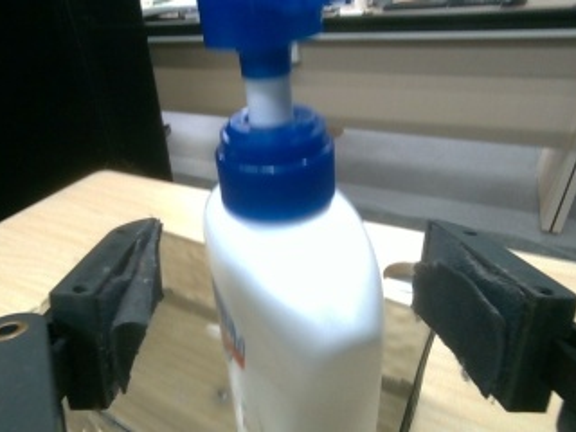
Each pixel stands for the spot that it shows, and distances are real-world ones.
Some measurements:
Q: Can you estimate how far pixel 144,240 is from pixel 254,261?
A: Approximately 1.4 in.
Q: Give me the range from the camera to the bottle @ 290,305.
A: Roughly 4.1 in from the viewpoint.
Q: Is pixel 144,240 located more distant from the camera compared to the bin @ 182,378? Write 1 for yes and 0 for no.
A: 0
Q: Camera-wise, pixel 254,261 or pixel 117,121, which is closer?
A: Pixel 254,261 is closer.
